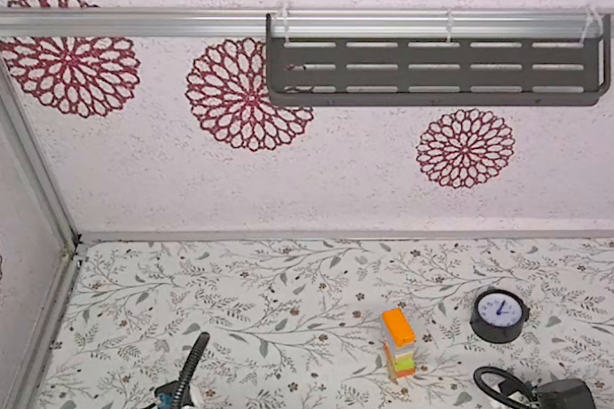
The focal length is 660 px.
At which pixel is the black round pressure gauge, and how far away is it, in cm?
(499, 315), 109.3 cm
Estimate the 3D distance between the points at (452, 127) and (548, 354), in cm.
41.2
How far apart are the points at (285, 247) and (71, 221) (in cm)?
41.0
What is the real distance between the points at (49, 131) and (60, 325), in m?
0.324
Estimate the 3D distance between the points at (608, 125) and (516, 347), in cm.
40.7
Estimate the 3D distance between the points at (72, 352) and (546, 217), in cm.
88.6
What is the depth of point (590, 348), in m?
1.082
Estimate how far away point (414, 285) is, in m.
1.169
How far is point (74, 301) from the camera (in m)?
1.154
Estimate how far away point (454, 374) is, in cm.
104.8
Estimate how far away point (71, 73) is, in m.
1.024
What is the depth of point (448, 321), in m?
1.119
